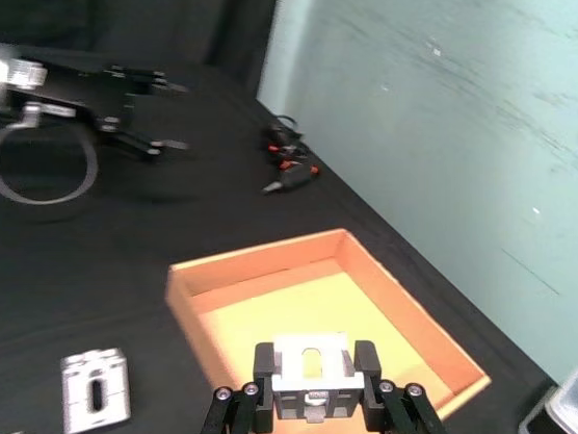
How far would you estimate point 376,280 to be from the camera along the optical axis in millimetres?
424

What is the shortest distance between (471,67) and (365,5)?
31.1 cm

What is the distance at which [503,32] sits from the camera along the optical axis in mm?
677

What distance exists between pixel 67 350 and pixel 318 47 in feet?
3.13

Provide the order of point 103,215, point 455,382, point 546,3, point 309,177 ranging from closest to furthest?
point 455,382
point 103,215
point 309,177
point 546,3

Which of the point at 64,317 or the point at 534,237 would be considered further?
the point at 534,237

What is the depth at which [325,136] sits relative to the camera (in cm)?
106.6

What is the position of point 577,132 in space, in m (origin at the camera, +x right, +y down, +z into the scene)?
(0.430, -0.126, 0.609)

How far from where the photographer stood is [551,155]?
641 millimetres

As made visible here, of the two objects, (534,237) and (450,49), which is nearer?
(534,237)

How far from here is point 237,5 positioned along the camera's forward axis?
890mm

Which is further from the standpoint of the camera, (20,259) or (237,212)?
(237,212)

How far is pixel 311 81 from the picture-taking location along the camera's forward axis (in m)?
1.09

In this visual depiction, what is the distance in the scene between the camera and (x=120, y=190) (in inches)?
17.70

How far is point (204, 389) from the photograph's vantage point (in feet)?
0.99

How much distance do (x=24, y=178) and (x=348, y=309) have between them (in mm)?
358

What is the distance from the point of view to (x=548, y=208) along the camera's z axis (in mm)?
652

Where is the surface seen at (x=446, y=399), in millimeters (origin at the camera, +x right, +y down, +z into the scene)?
(139, 161, 362)

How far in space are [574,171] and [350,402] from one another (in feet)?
2.10

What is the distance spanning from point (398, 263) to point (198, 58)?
0.65m

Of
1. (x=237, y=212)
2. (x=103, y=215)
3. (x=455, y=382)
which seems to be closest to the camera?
(x=455, y=382)

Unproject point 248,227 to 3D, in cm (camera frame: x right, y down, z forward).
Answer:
(-4.6, 1.2, 47.0)

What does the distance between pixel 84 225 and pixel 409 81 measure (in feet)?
2.26
